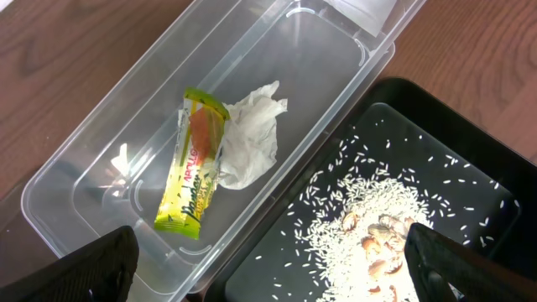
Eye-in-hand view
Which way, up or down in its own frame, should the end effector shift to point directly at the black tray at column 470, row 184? Down
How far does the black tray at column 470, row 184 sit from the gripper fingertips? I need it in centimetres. Approximately 25 centimetres
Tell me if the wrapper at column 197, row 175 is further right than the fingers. Nope
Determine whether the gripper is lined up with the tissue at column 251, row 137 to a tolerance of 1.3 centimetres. Nope
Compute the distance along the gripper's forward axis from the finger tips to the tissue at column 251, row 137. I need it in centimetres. Approximately 16 centimetres
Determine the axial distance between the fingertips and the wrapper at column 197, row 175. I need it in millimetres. Approximately 136 millimetres
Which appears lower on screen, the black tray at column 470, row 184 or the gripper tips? The gripper tips
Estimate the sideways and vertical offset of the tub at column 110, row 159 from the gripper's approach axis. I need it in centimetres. Left 14 centimetres, then down 4 centimetres
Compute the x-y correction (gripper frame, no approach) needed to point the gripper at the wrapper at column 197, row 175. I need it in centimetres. Left 6 centimetres, then down 5 centimetres
